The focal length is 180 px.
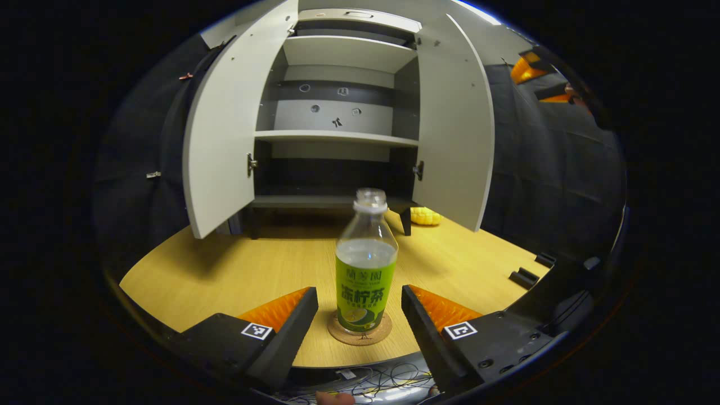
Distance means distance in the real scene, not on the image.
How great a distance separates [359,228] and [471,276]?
372 millimetres

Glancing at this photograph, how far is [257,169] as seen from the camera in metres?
0.454

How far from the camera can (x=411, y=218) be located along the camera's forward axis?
65.4cm

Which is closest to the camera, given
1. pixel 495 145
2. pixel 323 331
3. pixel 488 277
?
pixel 323 331

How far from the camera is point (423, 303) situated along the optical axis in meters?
0.109

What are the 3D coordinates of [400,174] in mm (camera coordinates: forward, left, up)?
(604, -143, 119)

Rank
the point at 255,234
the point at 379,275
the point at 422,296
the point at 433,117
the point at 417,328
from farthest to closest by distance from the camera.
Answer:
the point at 255,234 → the point at 433,117 → the point at 379,275 → the point at 422,296 → the point at 417,328

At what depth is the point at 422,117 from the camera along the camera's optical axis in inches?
18.06

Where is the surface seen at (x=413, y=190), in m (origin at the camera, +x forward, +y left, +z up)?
(0.515, -0.163, 0.049)

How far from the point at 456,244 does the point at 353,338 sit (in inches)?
18.26

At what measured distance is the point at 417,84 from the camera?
465mm

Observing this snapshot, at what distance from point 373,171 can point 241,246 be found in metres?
0.577

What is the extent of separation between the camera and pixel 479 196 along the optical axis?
0.961 feet

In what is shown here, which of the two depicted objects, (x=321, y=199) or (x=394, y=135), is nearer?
(x=321, y=199)

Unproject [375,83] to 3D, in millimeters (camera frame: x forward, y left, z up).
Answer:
(642, -75, 629)

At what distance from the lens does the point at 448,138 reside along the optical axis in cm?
36.2

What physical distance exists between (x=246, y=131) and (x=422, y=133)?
46.7 centimetres

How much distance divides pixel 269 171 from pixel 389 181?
1.522 feet

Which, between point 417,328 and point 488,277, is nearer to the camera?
point 417,328

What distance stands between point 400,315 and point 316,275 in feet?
0.653

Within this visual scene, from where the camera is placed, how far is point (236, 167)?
306 millimetres

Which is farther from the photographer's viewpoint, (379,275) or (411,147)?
(411,147)

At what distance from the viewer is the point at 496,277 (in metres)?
0.330
